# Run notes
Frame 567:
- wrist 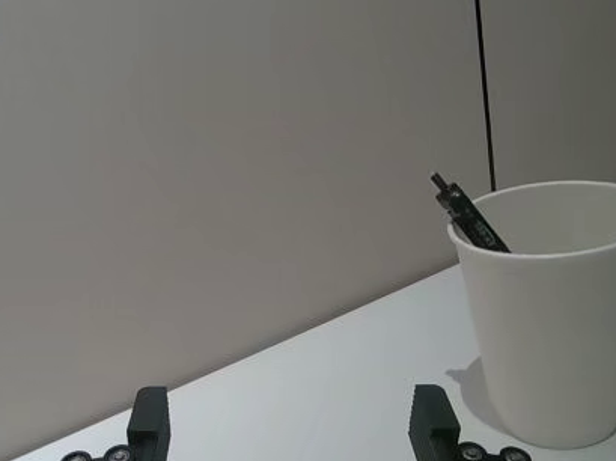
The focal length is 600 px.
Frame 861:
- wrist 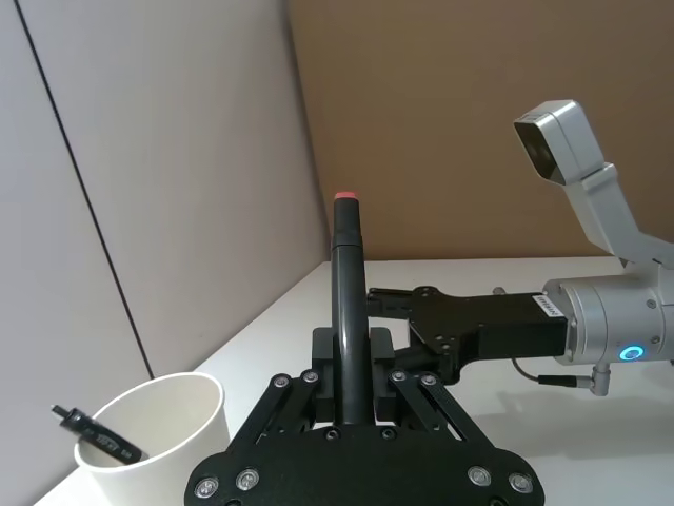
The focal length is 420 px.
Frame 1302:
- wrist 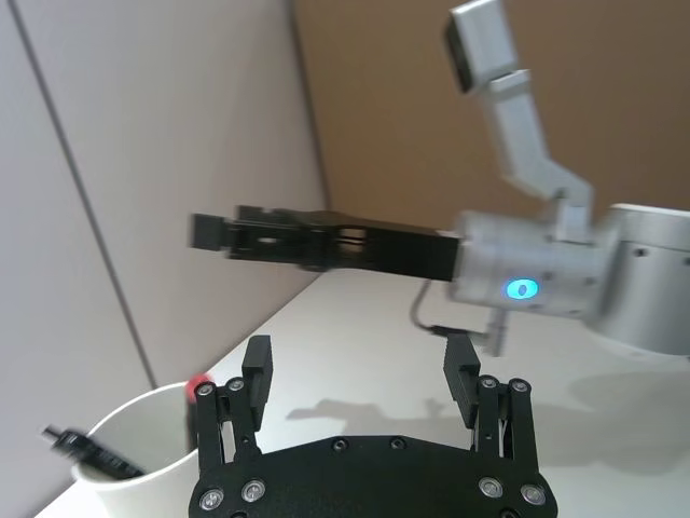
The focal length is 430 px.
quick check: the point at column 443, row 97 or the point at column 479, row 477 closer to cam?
The point at column 479, row 477.
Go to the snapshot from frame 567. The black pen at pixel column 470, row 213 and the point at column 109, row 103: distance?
216 mm.
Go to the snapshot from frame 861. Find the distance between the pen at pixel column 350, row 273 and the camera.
181 mm.
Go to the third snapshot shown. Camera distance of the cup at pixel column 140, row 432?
277 mm.
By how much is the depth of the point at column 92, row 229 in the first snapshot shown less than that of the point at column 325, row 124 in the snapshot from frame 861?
390 mm.
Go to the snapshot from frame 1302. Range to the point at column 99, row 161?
416 mm.
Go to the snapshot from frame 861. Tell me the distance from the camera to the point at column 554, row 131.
218 mm.
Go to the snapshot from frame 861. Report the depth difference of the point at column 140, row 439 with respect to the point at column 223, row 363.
-246 mm.
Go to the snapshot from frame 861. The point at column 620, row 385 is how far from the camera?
395 mm.
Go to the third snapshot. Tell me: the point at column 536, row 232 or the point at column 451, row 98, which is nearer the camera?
The point at column 536, row 232.
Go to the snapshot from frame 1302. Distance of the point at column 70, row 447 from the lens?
229 mm.
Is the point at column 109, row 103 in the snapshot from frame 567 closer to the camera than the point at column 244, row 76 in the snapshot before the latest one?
Yes.
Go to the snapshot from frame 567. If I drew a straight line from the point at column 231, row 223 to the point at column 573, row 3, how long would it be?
327 mm.
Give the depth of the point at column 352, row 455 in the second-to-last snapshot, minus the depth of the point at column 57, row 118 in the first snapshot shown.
-231 mm.
